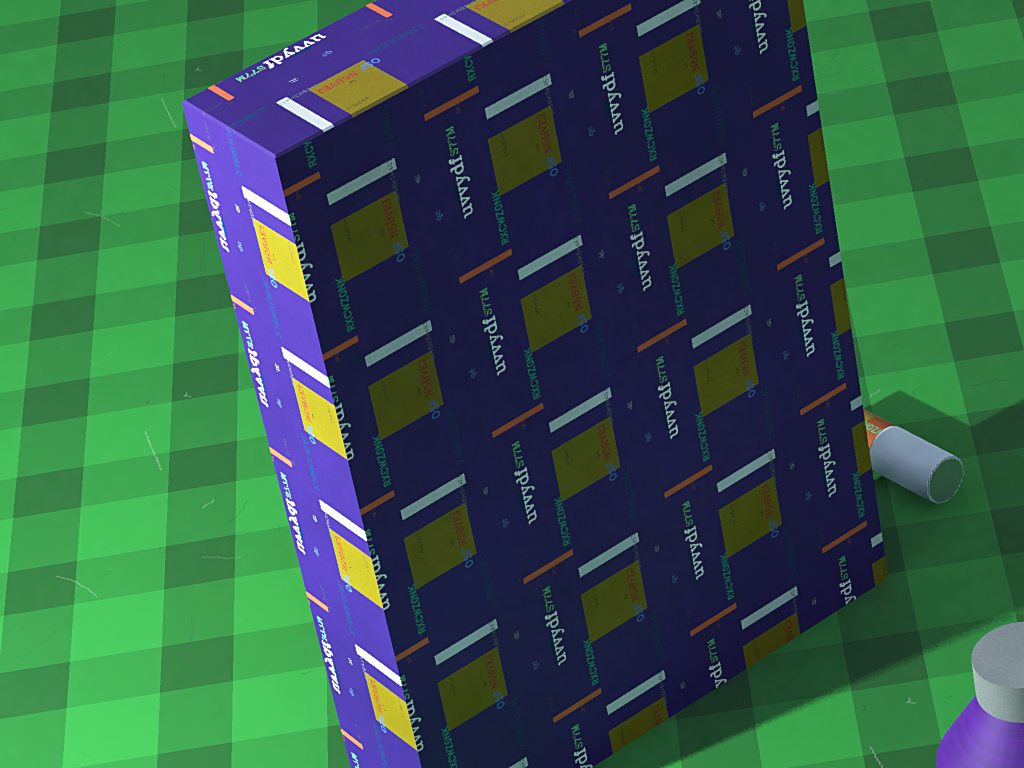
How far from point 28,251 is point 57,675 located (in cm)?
28.9

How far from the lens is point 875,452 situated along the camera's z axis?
1433mm

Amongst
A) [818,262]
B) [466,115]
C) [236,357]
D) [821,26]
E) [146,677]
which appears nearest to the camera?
[466,115]

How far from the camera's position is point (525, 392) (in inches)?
49.38

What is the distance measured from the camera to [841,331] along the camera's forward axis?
1332 mm

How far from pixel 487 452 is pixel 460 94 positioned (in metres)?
0.125

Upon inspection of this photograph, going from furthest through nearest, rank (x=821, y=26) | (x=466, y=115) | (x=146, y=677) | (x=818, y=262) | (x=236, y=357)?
(x=821, y=26) → (x=236, y=357) → (x=146, y=677) → (x=818, y=262) → (x=466, y=115)

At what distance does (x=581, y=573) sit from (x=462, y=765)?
0.073 meters

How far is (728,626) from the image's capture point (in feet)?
4.442

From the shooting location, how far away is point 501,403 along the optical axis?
125.0cm

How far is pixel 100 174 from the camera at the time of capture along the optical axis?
1710 mm

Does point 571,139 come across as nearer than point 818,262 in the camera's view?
Yes

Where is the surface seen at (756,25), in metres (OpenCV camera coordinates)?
(0.076, -0.112, 1.254)

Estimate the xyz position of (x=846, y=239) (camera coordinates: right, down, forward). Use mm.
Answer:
(131, -57, 1573)

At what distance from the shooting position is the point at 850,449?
1357mm

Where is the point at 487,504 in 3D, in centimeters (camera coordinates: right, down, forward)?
(-0.8, 3.8, 126.3)

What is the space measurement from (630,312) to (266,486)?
0.275 metres

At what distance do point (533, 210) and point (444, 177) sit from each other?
3.9 cm

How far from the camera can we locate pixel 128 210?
1.682m

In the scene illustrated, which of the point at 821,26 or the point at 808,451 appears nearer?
the point at 808,451

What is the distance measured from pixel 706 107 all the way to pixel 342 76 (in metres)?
0.130

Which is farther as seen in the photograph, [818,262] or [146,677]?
[146,677]

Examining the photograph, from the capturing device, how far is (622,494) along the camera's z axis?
1.298 metres
